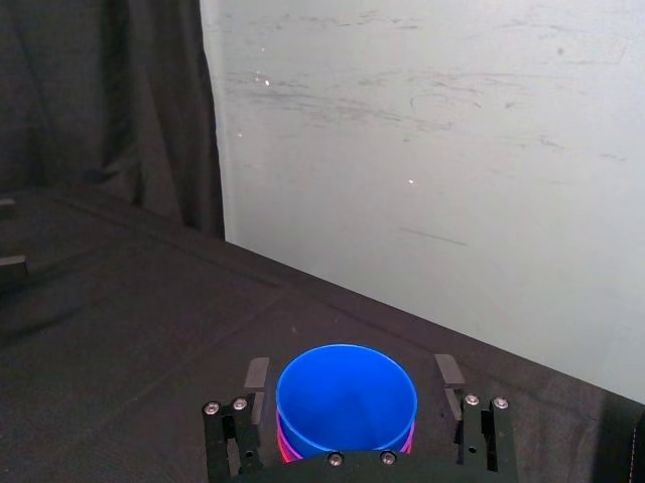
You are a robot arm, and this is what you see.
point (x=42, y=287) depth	17.2 inches.
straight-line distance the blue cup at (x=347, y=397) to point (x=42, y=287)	15.7 inches.
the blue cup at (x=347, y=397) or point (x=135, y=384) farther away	Point (x=135, y=384).
